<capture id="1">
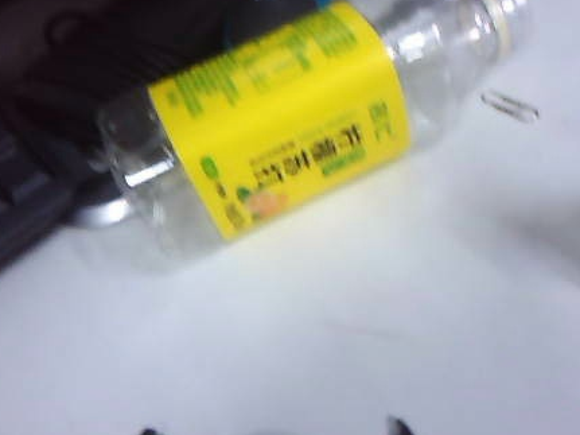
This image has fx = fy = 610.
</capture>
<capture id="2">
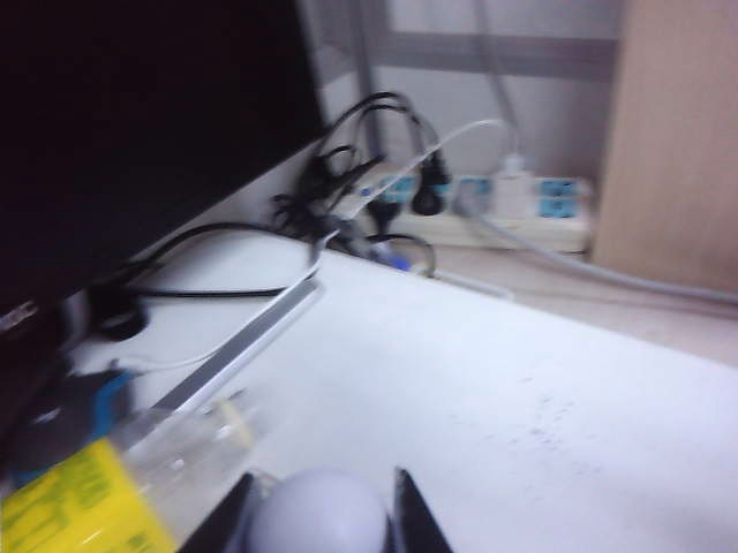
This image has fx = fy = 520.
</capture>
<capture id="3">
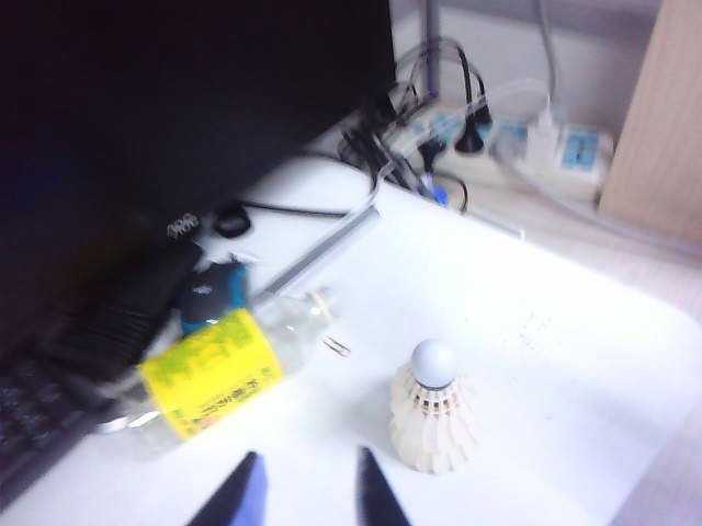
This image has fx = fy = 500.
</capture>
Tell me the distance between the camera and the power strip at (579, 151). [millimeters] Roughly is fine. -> 590 mm.
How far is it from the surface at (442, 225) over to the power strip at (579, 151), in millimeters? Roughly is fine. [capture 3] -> 220 mm.
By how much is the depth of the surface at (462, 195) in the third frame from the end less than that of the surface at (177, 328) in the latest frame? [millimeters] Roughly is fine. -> 210 mm.
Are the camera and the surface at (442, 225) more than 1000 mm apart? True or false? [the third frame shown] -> False.
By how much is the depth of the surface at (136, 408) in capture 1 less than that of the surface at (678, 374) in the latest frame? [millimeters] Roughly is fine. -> 156 mm.
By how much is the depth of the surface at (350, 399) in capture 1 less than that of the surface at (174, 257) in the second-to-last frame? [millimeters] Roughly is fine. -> 279 mm.
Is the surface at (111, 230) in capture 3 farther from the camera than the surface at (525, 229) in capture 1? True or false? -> True.
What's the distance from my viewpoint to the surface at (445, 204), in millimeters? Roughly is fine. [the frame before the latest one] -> 537 mm.
